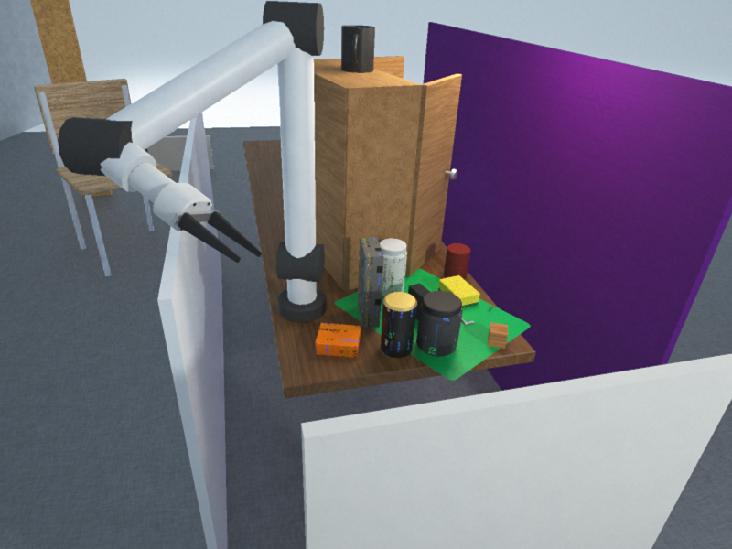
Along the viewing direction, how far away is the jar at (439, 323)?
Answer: Maybe 98.0 centimeters.
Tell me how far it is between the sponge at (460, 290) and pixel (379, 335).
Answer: Best guess: 24.3 centimeters.
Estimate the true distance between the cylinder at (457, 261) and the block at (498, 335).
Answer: It comes to 27.3 centimeters.
